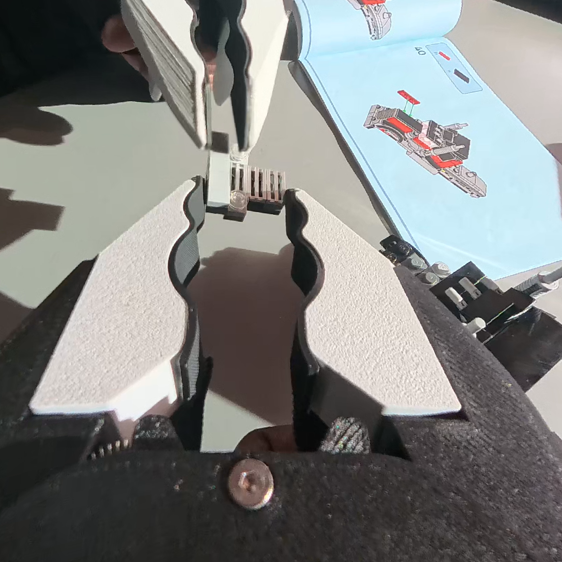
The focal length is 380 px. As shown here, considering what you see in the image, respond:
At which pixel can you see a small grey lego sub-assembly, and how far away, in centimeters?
(220,182), 13.5 centimeters

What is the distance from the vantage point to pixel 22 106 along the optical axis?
222 mm

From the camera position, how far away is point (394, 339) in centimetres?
8.1

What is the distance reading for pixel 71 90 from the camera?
9.15 inches

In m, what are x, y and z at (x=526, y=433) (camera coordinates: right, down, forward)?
(0.039, 0.023, 0.069)

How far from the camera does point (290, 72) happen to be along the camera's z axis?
261mm

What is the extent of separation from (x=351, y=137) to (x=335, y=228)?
0.155 m

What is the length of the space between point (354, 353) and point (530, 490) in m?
0.030

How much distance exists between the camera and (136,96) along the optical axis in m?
0.236

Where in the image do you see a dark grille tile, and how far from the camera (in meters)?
(262, 187), 0.148 meters

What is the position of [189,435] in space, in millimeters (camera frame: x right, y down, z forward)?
(-38, 60, 164)

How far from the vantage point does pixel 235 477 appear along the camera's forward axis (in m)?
0.056

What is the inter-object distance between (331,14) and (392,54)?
5.9cm

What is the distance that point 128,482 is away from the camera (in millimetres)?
54

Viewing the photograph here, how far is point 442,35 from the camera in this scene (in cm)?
28.6
